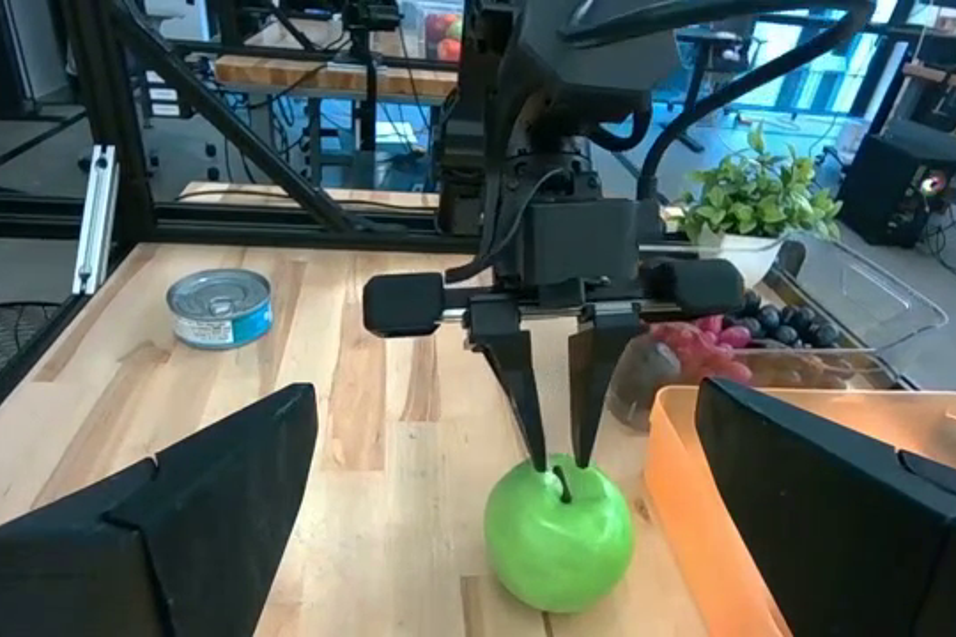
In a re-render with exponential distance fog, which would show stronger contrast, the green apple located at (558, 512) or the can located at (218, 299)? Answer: the green apple
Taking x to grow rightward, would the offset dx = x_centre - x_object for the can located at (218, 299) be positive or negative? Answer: positive
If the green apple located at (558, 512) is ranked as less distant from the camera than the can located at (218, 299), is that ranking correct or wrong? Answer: correct
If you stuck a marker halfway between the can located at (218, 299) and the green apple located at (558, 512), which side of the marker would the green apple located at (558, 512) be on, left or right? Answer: right
